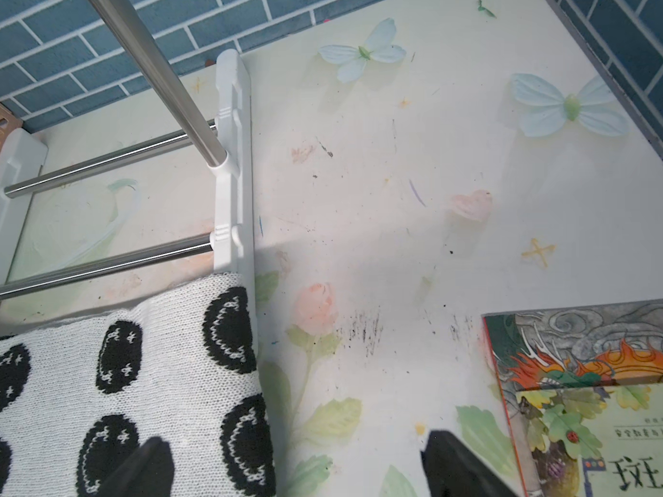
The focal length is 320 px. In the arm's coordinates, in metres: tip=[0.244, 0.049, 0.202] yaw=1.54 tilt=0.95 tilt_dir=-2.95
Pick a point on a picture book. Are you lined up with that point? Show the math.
Picture book: pixel (623, 413)
Spot straight below the gripper: (360, 436)
Gap right in the picture ≈ 0.181 m
Gap up in the picture ≈ 0.015 m
Picture right, in the arm's axes = (cos(yaw), sin(yaw)) = (cos(1.54), sin(1.54)) = (0.031, 1.000)
Picture up, in the arm's axes = (-sin(yaw), cos(yaw)) = (-1.000, 0.031)
Move = gap right × picture right + gap up × picture up = 0.181 × (0.031, 1.000) + 0.015 × (-1.000, 0.031) = (-0.009, 0.181) m
Target = tip + move = (0.244, 0.049) + (-0.009, 0.181) = (0.235, 0.230) m
Length of the move = √((-0.009)² + 0.181²) = 0.181 m
Lined up (within 0.02 m)? 0.181 ≥ 0.02, so no
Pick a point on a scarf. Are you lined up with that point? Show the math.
Scarf: pixel (49, 396)
Spot straight below the gripper: (360, 436)
Gap right in the picture ≈ -0.288 m
Gap up in the picture ≈ 0.027 m
Picture right, in the arm's axes = (cos(yaw), sin(yaw)) = (cos(1.54), sin(1.54)) = (0.031, 1.000)
Picture up, in the arm's axes = (-sin(yaw), cos(yaw)) = (-1.000, 0.031)
Move = gap right × picture right + gap up × picture up = -0.288 × (0.031, 1.000) + 0.027 × (-1.000, 0.031) = (-0.036, -0.287) m
Target = tip + move = (0.244, 0.049) + (-0.036, -0.287) = (0.208, -0.238) m
Length of the move = √((-0.036)² + (-0.287)²) = 0.289 m
Lined up (within 0.02 m)? 0.289 ≥ 0.02, so no
